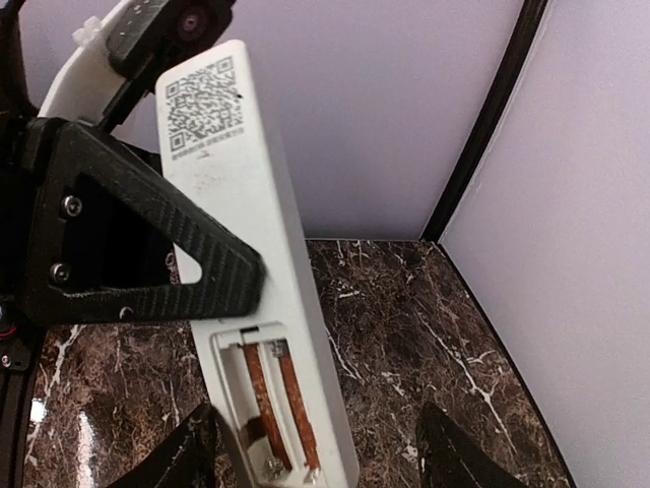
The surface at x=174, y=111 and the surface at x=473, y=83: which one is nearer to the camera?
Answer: The surface at x=174, y=111.
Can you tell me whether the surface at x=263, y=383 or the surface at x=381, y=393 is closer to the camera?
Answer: The surface at x=263, y=383.
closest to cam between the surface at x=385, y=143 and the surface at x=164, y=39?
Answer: The surface at x=164, y=39.
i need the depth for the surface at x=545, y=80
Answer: 0.459 m.
